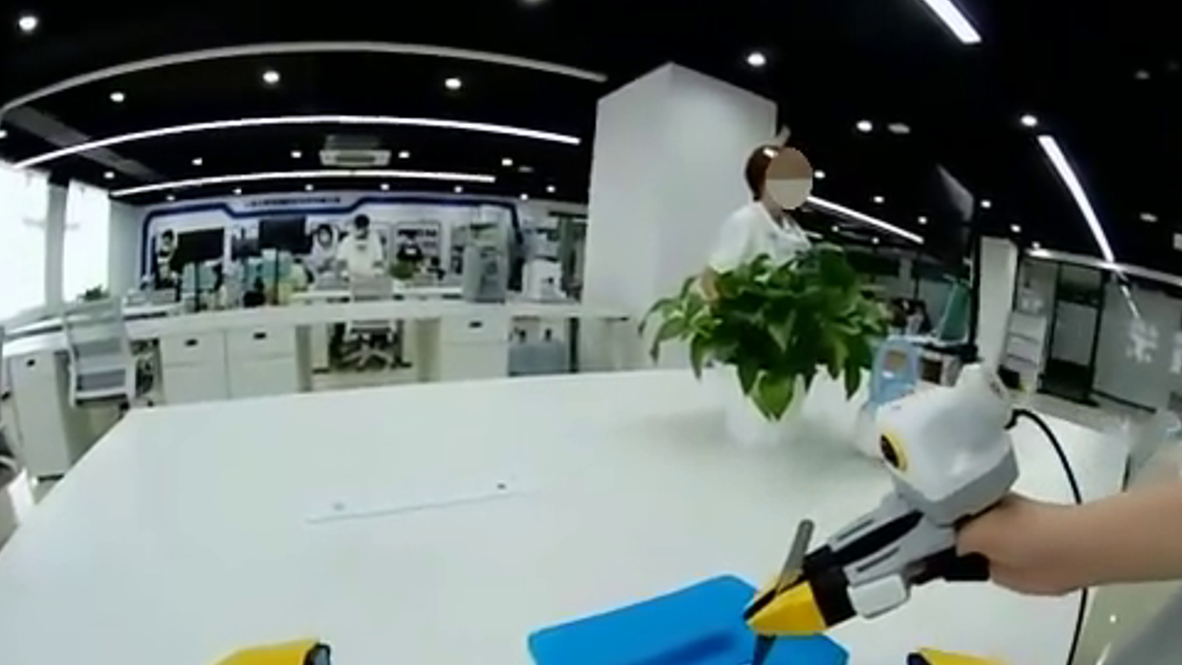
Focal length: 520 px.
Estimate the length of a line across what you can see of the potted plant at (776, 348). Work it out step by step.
Real size ≈ 22.8 cm
Edge pixels: (741, 270), (800, 403)
Apparent size = sqrt((800 - 741)^2 + (403 - 270)^2) = 145 px
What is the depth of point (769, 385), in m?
0.75
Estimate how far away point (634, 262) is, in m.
3.22
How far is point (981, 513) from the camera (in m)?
0.23
